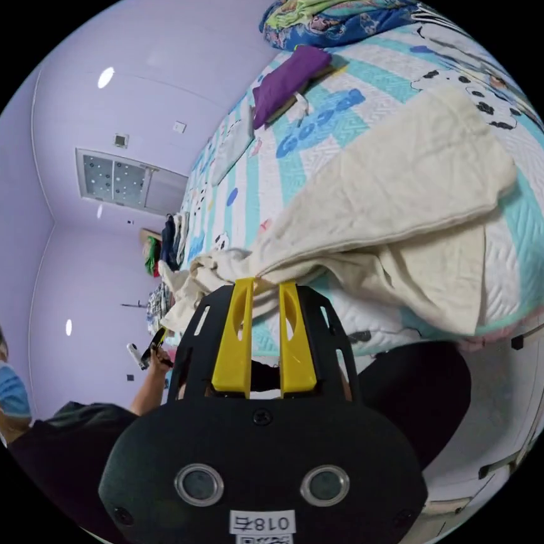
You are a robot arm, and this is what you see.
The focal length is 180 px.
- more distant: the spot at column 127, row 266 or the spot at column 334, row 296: The spot at column 127, row 266
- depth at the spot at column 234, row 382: 2.3 inches
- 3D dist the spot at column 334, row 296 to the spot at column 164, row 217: 100.0 inches
